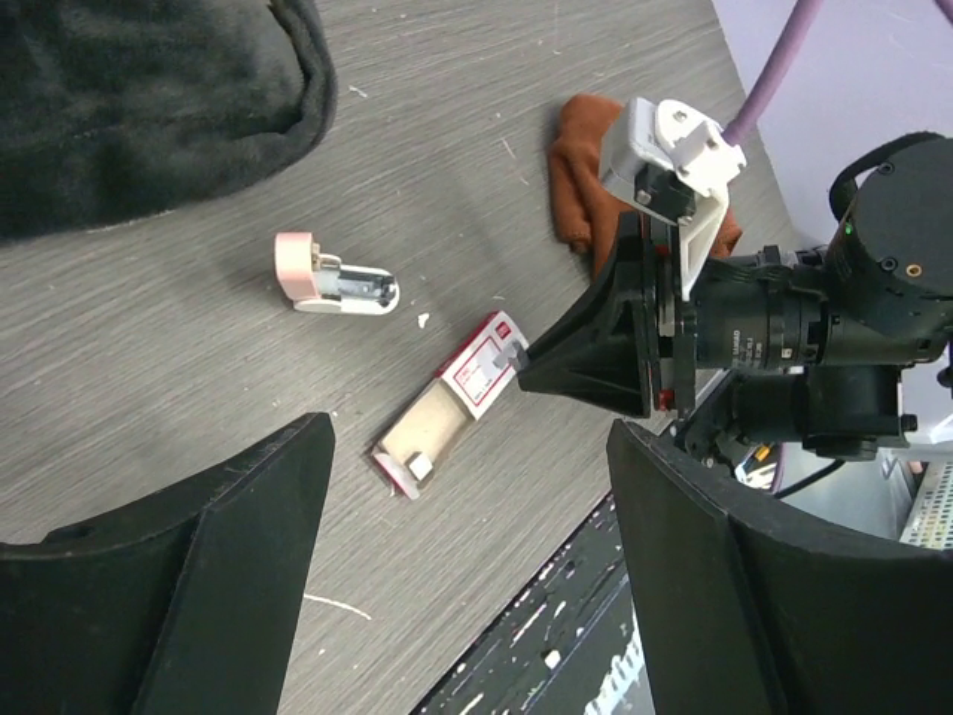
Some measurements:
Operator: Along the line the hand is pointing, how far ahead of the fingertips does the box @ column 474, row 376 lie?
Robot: 14.9cm
